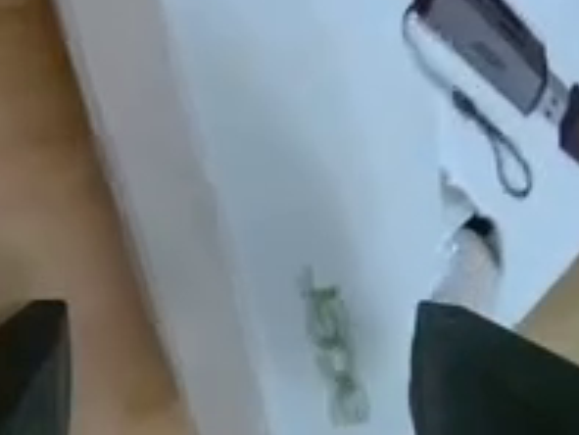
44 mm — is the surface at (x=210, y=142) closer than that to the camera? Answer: nope
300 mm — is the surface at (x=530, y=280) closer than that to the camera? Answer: yep
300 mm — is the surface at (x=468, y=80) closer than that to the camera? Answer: yep
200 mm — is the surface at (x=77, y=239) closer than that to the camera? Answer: yep
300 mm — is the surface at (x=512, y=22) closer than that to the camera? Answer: yep
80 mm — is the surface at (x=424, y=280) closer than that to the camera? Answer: nope
